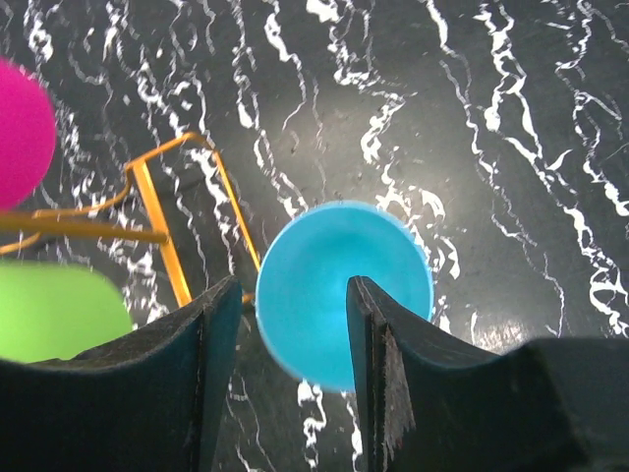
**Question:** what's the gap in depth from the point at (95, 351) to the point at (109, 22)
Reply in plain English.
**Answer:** Around 33.6 cm, I think.

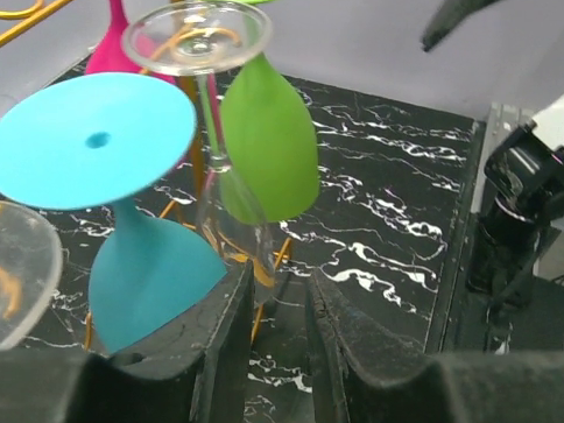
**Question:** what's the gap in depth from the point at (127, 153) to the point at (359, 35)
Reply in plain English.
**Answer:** Around 59.8 cm, I think.

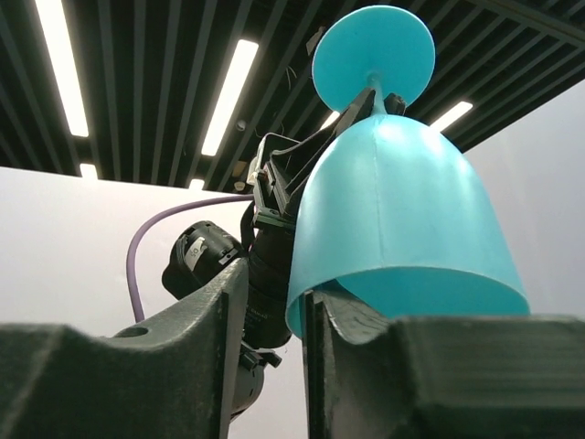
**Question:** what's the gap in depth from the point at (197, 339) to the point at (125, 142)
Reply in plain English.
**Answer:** Around 268.4 cm, I think.

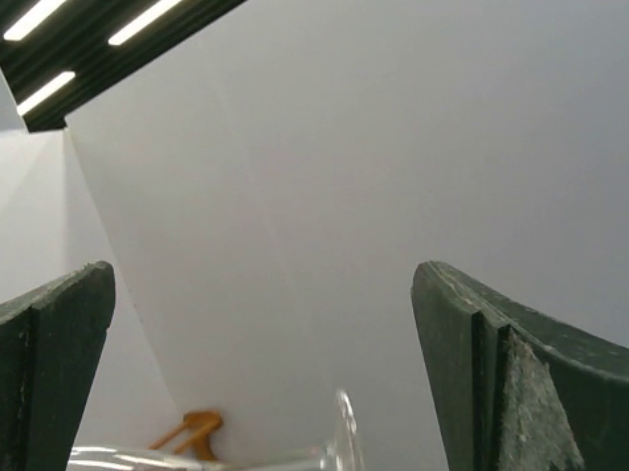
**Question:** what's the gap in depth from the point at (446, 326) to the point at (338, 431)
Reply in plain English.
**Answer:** Around 80.7 cm, I think.

